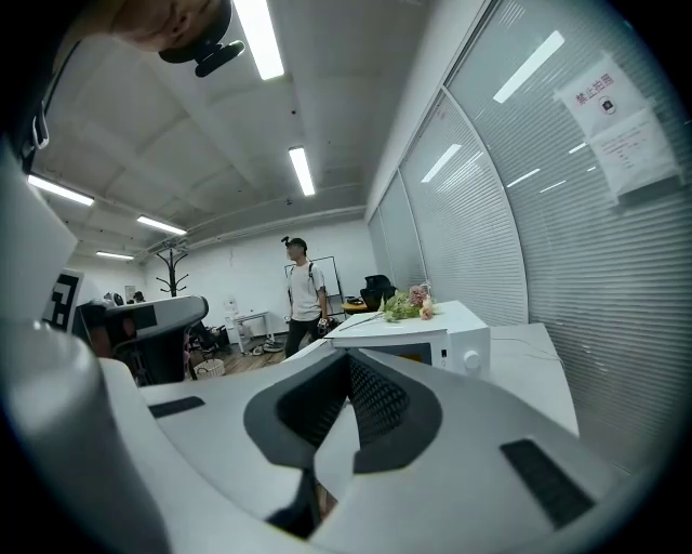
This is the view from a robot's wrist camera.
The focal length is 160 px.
Q: Are the camera and the spot at column 214, row 315 separated by more than 8 m? True or false?
A: false
Q: Are the camera and the spot at column 380, row 280 separated by more than 3 m? True or false?
A: false
Q: Are the camera and the spot at column 240, row 235 separated by more than 7.8 m? True or false?
A: false
Q: Are the camera and the spot at column 391, row 203 separated by more than 6 m? True or false?
A: false
Q: Are the camera and the spot at column 216, row 253 separated by more than 2 m? True or false?
A: true
Q: Are the camera and the spot at column 336, row 262 separated by more than 2 m? True or false?
A: true
Q: Say how far the spot at column 216, row 253 is from the spot at column 214, row 315. Answer in metres. Roughly is fine.
A: around 1.9 m
Q: Could you work out the distance between the spot at column 391, row 203 and the spot at column 336, row 262 (metres)? Roughly is fine.
A: around 2.4 m
